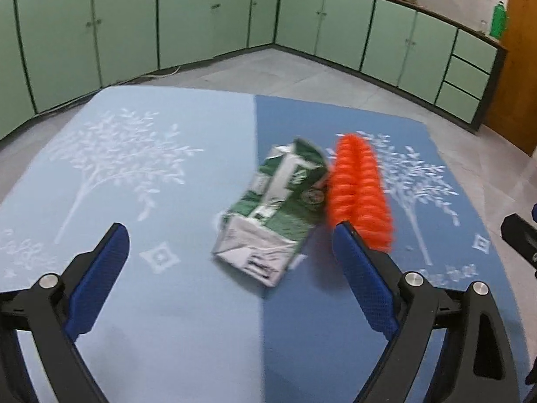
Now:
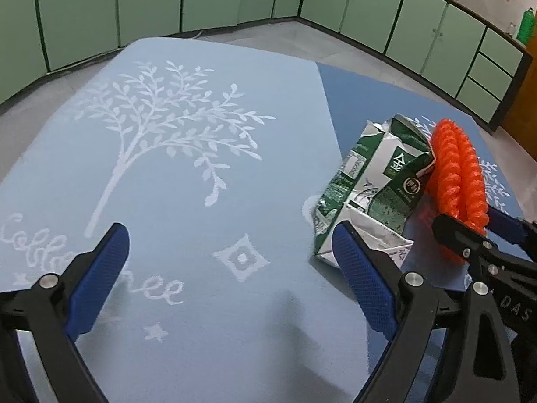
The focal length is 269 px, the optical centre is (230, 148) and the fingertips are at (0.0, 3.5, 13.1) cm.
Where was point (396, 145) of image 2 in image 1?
[295, 162]
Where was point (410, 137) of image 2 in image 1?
[310, 155]
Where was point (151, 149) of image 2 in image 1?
[103, 181]
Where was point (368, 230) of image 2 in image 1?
[253, 233]
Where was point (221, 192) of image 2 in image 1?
[151, 210]
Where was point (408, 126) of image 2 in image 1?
[309, 145]
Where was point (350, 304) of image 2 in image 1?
[245, 294]
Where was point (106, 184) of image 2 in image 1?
[70, 209]
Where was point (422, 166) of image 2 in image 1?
[317, 178]
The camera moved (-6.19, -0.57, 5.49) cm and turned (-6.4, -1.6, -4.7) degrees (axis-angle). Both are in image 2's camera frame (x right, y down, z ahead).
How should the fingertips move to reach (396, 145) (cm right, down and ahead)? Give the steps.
Same point in image 1: (295, 162)
Lens distortion: too large to triangulate
Depth by eye ≈ 18.0 cm
Right of the camera ≈ 12.8 cm
Down from the camera ≈ -0.2 cm
From the fingertips = (right, down, depth) − fingertips = (12.8, -0.2, 18.0) − (0.0, 3.5, 13.1) = (12.8, -3.7, 4.9) cm
Would the fingertips close on that exact spot? no
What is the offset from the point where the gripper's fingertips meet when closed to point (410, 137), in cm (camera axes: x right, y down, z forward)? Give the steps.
Same point in image 1: (310, 155)
Lens distortion: too large to triangulate
Depth by eye ≈ 17.5 cm
Right of the camera ≈ 13.9 cm
Down from the camera ≈ -0.8 cm
From the fingertips = (right, down, depth) − fingertips = (13.9, -0.8, 17.5) − (0.0, 3.5, 13.1) = (13.9, -4.3, 4.4) cm
Would the fingertips close on that exact spot? no
